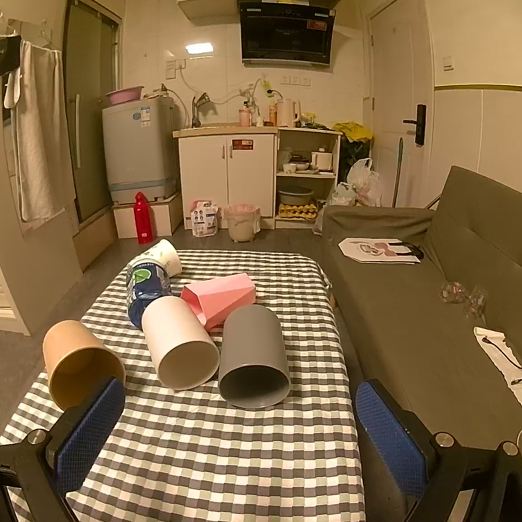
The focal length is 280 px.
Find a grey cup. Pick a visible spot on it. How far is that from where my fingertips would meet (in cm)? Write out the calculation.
Where the fingertips would meet: at (244, 374), depth ≈ 12.9 cm
Grey cup: at (253, 364), depth ≈ 24.0 cm
Forward = object depth - fingertip depth = 24.0 - 12.9 = 11.1 cm
Right of the fingertips ≈ 0.9 cm
Down from the fingertips ≈ 2.2 cm
Distance = sqrt(forward^2 + right^2 + down^2) = sqrt(11.1^2 + 0.9^2 + 2.2^2) = 11.4 cm
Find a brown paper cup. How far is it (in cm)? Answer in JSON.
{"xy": [80, 372], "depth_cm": 29.7}
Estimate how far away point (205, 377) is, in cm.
30.1
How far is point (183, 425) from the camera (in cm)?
25.5
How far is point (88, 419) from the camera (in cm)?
7.4
